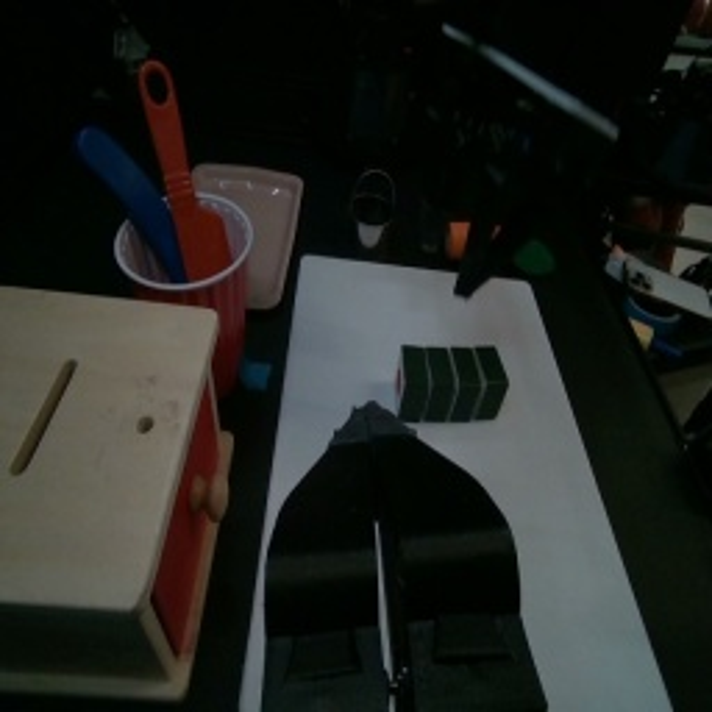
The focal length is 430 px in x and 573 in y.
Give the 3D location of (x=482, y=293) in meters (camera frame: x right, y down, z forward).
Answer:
(0.141, -0.055, 0.488)

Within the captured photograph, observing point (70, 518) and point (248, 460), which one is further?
point (248, 460)

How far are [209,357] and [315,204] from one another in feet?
1.192

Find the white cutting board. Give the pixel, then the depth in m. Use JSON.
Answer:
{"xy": [571, 529], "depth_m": 0.324}

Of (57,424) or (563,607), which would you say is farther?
(563,607)

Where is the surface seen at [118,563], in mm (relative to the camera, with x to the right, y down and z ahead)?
(-97, 62, 171)

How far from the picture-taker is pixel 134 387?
22.2 centimetres

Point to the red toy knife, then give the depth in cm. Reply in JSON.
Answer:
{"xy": [162, 140], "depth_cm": 31.1}

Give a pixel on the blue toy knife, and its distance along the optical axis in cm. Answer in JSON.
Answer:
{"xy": [123, 182], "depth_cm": 29.3}

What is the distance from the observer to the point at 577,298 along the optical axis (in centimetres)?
50.1

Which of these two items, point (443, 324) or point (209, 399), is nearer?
point (209, 399)

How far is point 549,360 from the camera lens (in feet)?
1.423

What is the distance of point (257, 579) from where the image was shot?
11.13 inches

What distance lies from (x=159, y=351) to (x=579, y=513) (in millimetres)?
314

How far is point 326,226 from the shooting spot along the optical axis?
0.544 meters

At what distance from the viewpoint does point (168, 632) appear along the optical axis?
21.8 cm

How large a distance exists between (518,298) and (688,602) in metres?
0.266

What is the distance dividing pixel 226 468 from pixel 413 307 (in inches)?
9.28

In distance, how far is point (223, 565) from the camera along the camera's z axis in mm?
286

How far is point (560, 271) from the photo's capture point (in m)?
0.532
